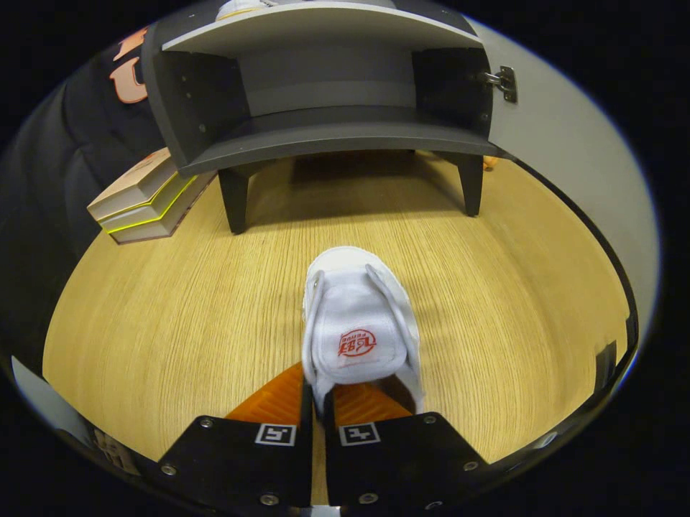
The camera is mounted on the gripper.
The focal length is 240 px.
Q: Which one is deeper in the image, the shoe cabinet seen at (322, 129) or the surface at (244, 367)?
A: shoe cabinet seen at (322, 129)
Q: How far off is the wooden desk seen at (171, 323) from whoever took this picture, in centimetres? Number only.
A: 19.3
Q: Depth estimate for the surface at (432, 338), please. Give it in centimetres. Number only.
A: 17.9
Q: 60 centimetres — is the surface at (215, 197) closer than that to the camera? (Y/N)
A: Y
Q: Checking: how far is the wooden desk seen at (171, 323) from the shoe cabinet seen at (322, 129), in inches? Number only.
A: 11.4
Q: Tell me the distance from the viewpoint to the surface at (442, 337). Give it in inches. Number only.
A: 7.0
